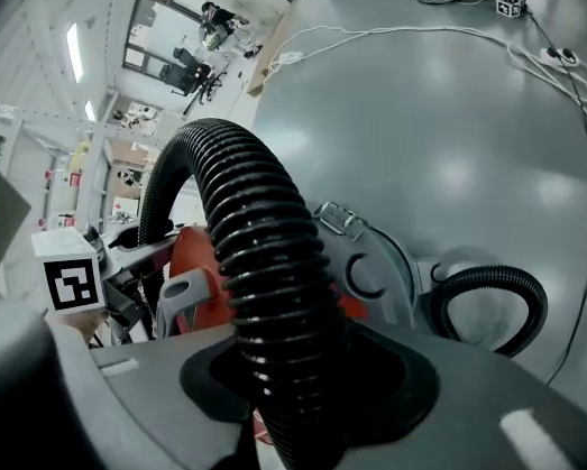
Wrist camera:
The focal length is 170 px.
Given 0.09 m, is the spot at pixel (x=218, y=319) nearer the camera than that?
no

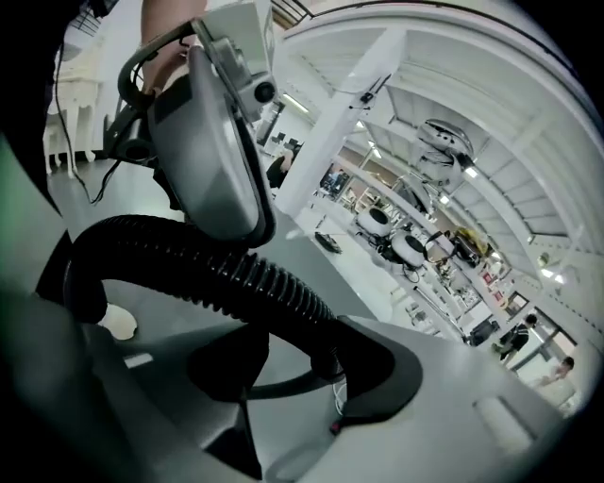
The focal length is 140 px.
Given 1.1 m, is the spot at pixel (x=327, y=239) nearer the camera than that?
no

